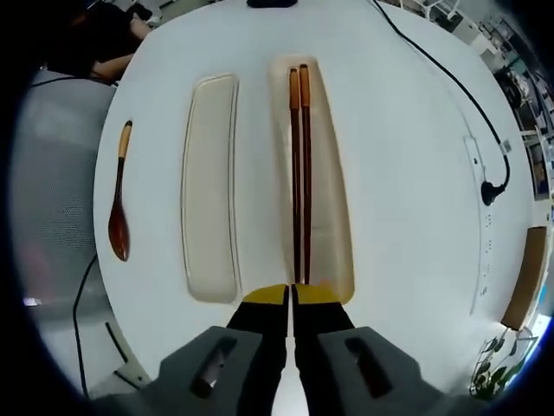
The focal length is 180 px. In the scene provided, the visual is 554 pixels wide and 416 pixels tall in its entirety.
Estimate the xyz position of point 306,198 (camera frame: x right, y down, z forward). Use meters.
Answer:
(0.017, -0.004, 0.149)

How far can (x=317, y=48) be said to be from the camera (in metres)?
0.175

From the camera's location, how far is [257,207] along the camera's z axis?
6.13 inches

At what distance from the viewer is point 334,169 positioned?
150 mm

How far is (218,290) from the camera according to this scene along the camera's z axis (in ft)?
0.489

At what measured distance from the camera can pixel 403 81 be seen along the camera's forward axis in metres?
0.169

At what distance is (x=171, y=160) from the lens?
0.162 meters

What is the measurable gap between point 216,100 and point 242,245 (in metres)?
0.155

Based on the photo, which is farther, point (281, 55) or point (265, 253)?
point (281, 55)

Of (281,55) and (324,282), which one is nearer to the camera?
(324,282)

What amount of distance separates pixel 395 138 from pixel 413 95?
0.296 feet

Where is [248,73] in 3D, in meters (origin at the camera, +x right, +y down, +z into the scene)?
(-0.043, -0.150, 0.171)

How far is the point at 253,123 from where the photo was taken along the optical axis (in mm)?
163

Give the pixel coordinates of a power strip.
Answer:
[486,232]

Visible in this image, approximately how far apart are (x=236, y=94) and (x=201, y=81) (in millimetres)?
63

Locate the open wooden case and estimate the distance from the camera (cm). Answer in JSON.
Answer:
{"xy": [333, 217], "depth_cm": 14.7}

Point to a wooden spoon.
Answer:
[119, 208]

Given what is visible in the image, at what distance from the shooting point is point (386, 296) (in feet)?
0.480

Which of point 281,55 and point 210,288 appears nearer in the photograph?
point 210,288

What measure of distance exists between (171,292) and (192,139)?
0.534ft
